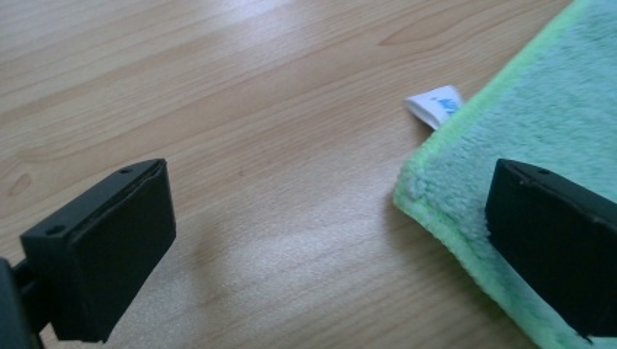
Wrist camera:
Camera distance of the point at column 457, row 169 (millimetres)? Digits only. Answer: 93
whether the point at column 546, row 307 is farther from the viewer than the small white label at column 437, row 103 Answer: Nope.
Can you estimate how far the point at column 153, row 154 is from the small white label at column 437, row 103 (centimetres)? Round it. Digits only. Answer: 11
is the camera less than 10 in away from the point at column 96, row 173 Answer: Yep.
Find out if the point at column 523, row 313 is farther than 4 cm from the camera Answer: Yep.
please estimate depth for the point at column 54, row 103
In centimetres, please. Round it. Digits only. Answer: 13
